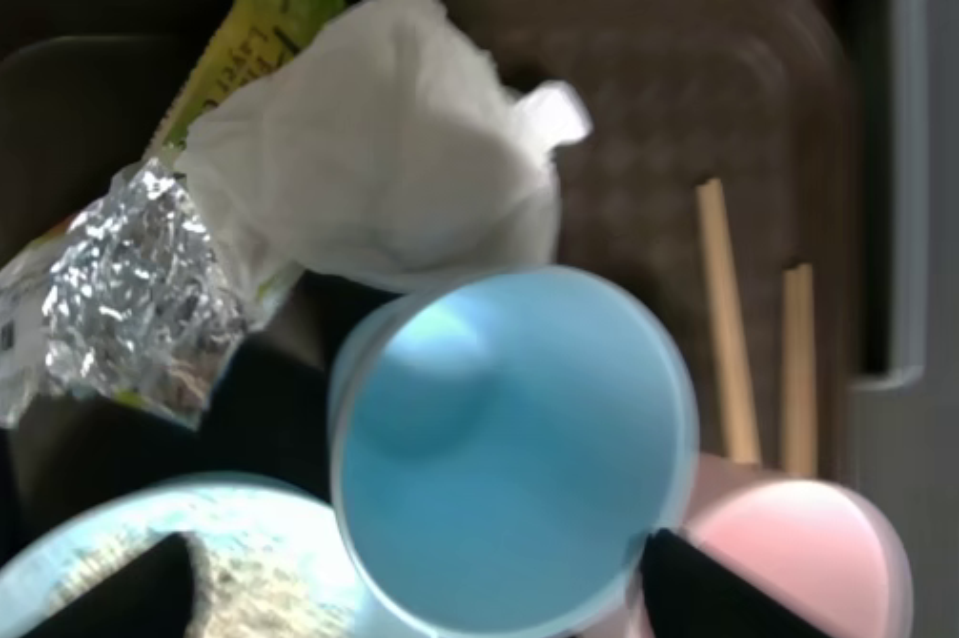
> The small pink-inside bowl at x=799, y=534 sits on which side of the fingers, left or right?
right
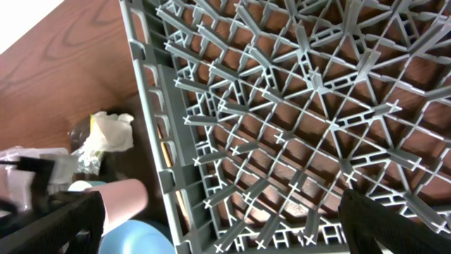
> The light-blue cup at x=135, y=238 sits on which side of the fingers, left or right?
left
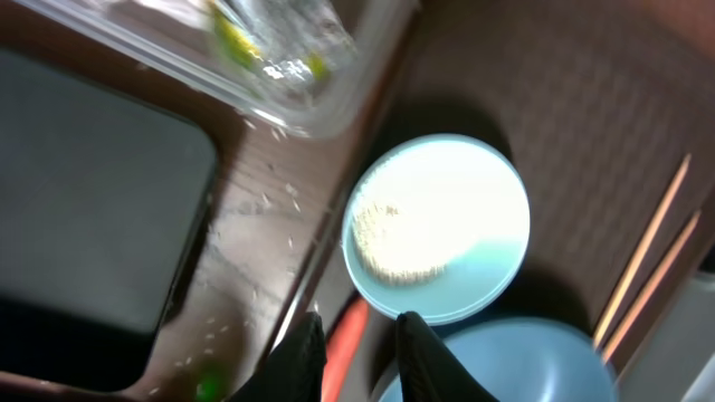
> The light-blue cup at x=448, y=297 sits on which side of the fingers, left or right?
right
